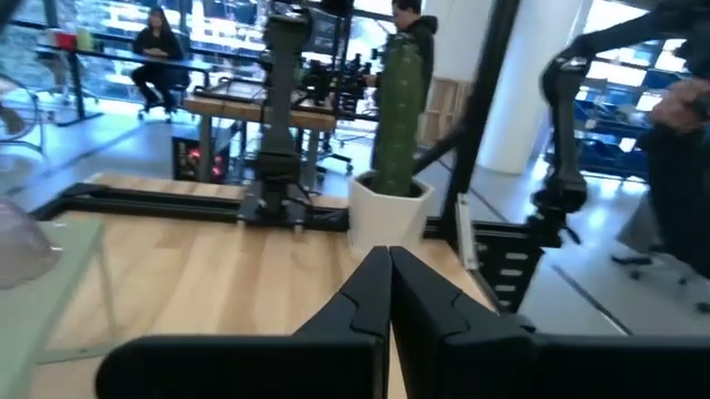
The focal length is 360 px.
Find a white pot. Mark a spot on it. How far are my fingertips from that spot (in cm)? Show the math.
Where the fingertips would meet: at (390, 266), depth ≈ 11.0 cm
White pot: at (388, 217), depth ≈ 59.7 cm
Ahead = object depth - fingertip depth = 59.7 - 11.0 = 48.7 cm
Right of the fingertips ≈ 4.2 cm
Down from the fingertips ≈ 0.5 cm
Straight-line distance = sqrt(ahead^2 + right^2 + down^2) = sqrt(48.7^2 + 4.2^2 + 0.5^2) = 48.9 cm
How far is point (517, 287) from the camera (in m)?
0.85
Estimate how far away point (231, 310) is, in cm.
49.0
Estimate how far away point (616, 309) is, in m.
2.23
